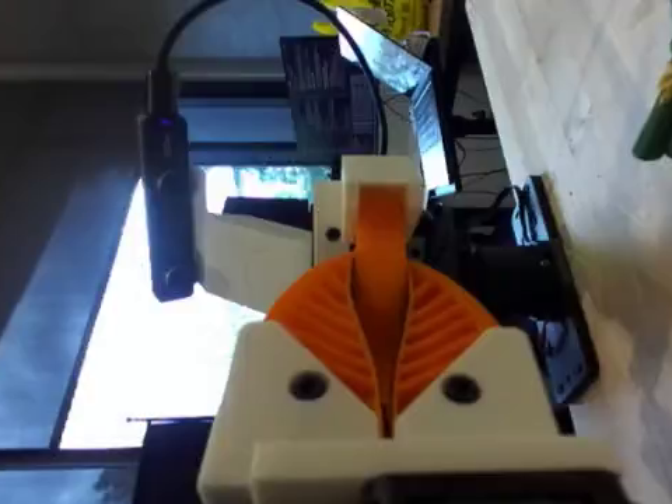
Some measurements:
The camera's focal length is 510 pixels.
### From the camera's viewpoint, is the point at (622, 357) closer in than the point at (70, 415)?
yes

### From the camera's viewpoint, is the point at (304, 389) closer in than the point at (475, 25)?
yes

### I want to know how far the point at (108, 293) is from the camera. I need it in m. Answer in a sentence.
It's about 2.8 m away.

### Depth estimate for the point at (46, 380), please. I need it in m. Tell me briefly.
Around 2.6 m.

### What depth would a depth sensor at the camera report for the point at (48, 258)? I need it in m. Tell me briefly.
Around 2.9 m.

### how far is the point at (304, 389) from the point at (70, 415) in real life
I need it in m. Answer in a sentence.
It's about 2.8 m.

